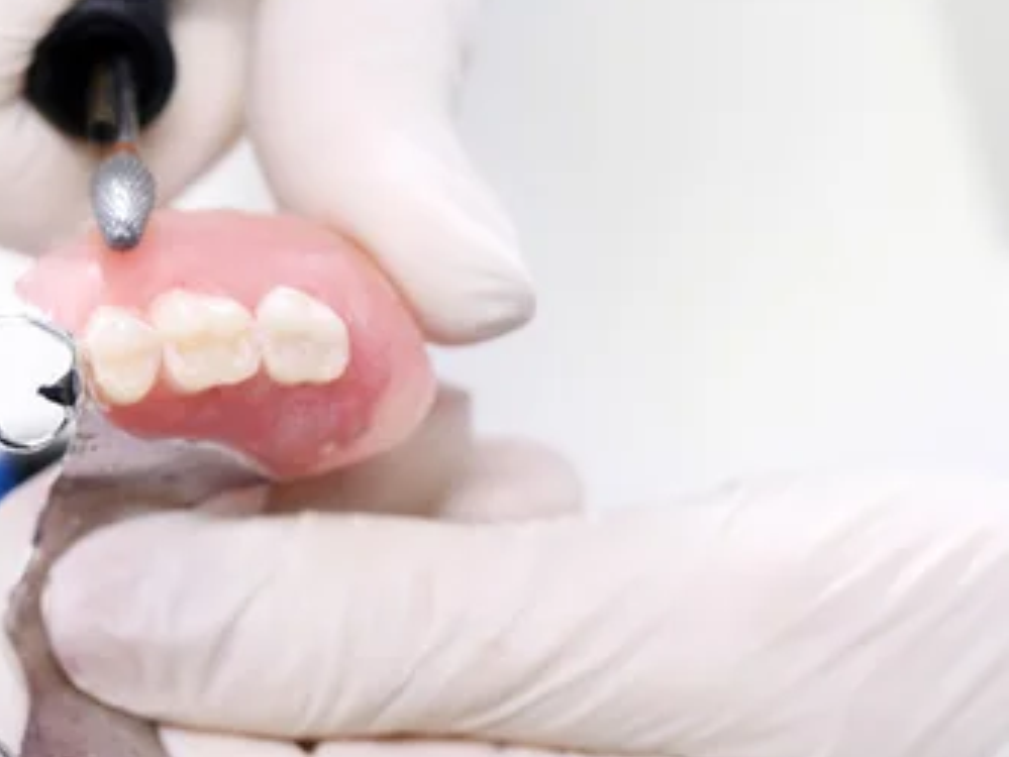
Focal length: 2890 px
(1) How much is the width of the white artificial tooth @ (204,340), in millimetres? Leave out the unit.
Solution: 10
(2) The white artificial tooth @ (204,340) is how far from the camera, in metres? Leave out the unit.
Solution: 0.280
